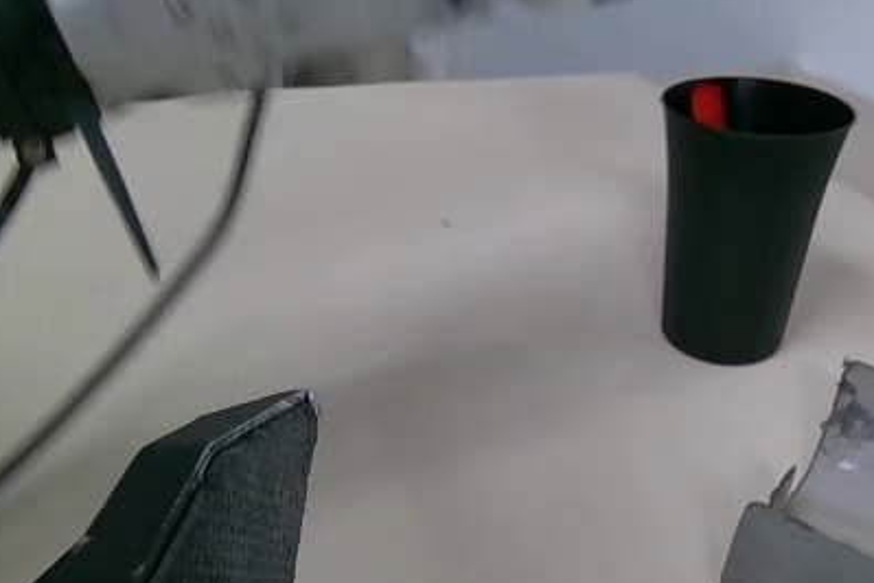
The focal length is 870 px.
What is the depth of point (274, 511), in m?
0.086
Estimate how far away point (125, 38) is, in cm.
20.6
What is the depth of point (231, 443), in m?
0.077
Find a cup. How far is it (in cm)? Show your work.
Location: (737, 253)
Edge pixels: (757, 79), (757, 360)
Apparent size = 360 - 79 = 281 px
Physical size ≈ 12.5 cm
Depth = focal length × physical size / apparent size = 870 × 12.5 / 281 = 38.7 cm
